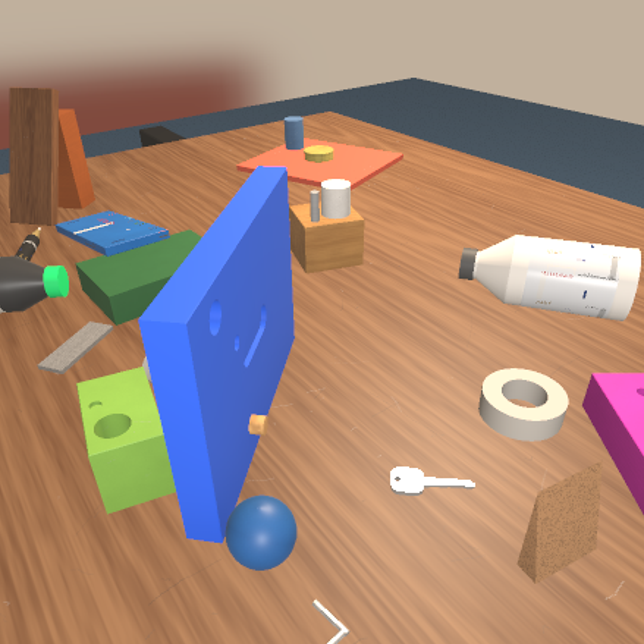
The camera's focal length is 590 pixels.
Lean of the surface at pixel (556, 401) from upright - 90 degrees
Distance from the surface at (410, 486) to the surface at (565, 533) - 9 centimetres
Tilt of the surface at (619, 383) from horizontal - 0 degrees
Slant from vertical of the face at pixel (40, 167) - 26 degrees
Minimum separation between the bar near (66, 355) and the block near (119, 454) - 9 centimetres
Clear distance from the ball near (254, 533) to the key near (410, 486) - 7 centimetres
